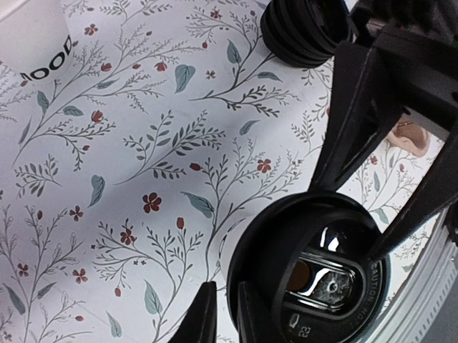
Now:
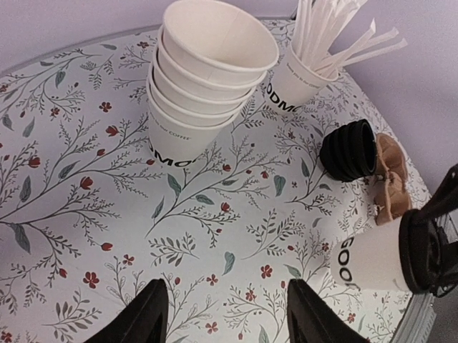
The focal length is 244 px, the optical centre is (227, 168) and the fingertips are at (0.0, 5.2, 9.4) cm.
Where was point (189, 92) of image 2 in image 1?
out of view
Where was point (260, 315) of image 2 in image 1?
[143, 266]
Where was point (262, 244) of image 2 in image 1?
[146, 161]
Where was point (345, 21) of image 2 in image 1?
out of view
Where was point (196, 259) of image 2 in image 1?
[58, 187]
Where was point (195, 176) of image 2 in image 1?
[65, 85]
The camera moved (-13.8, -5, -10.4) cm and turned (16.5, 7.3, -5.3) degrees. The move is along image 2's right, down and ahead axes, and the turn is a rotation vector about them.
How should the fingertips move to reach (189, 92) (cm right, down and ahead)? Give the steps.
Same point in image 1: out of view, so can't triangulate
Depth by eye ≈ 15.7 cm
Right of the camera ≈ -2.5 cm
Down from the camera ≈ -5.1 cm
Offset = (right, down, depth) - fingertips = (-2.5, -5.1, 15.7) - (0.0, 5.2, 9.4) = (-2.5, -10.3, 6.3) cm
Would the fingertips close on that exact spot? no
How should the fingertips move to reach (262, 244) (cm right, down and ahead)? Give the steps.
Same point in image 1: (146, 161)
Lens distortion: small
Corrected for the turn = (146, 161) rotated by (-16.5, -7.3, 5.3) degrees = (104, 224)
Shift in x = 104 - 262 = -158 px
Pixels from centre = 104 - 227 = -123 px
Depth = (focal length × move right - pixels from centre × move ahead) / shift = (244 × (-13.8) - (-123) × (-10.4)) / (-158) = (-3367.2 - 1279.2) / (-158) = -4646.4 / (-158) = 29.4 cm
Right of the camera ≈ 4.4 cm
Down from the camera ≈ 9.5 cm
Offset = (right, down, depth) - fingertips = (4.4, 9.5, 29.4) - (0.0, 5.2, 9.4) = (4.4, 4.3, 20.0) cm
Would the fingertips close on that exact spot? no
